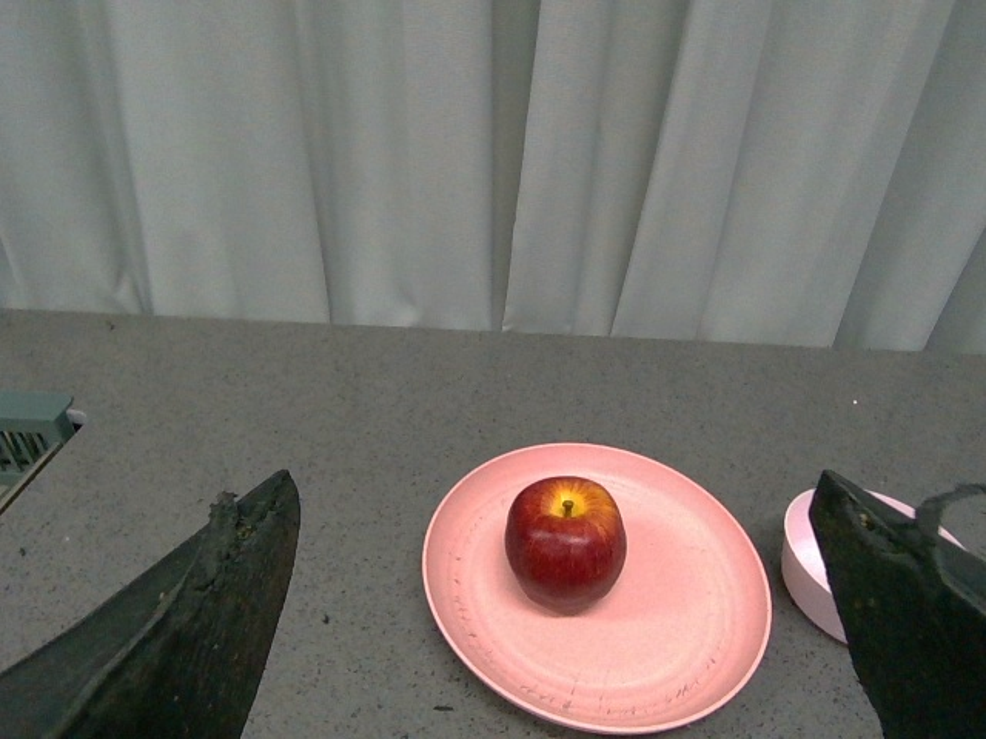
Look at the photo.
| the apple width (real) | 7.3 centimeters. |
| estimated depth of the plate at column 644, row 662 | 37.6 centimeters. |
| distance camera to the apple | 36.8 centimeters. |
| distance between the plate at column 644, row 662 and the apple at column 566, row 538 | 9.4 centimeters. |
